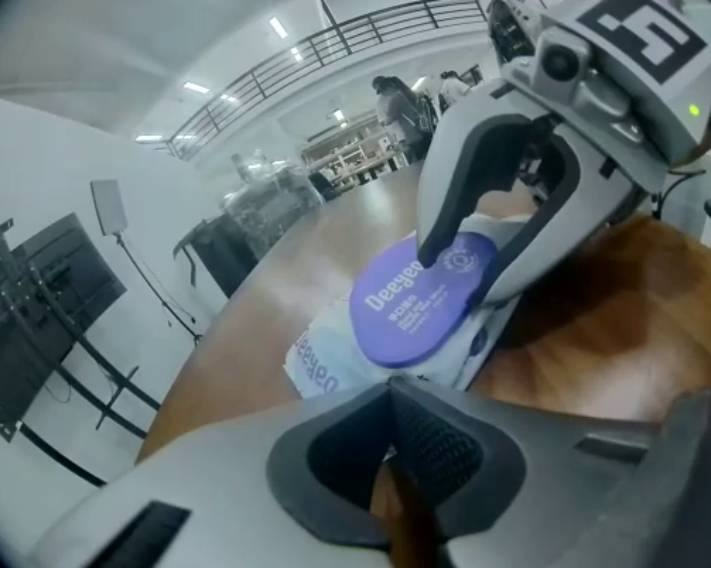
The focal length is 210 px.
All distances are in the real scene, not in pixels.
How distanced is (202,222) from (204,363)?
1.758m

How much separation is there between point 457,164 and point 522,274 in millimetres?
59

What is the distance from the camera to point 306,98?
126.83 inches

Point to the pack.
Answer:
[318, 352]

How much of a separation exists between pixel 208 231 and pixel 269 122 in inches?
131.31

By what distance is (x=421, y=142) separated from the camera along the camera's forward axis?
1.946 m

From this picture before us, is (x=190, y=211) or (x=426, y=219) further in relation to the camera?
(x=190, y=211)

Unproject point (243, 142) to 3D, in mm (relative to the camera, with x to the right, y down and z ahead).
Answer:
(-2359, -2850, 3668)

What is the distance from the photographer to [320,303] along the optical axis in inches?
9.87

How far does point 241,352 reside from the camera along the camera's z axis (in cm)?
24.7

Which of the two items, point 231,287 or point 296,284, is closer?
point 296,284

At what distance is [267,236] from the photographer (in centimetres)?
133.0

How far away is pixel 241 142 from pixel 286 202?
3.867 meters

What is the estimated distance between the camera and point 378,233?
0.336 meters

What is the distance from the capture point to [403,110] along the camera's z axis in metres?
1.806

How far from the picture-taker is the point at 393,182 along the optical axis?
585mm

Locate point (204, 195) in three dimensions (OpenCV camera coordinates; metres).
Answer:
(-2.255, -1.262, 2.712)
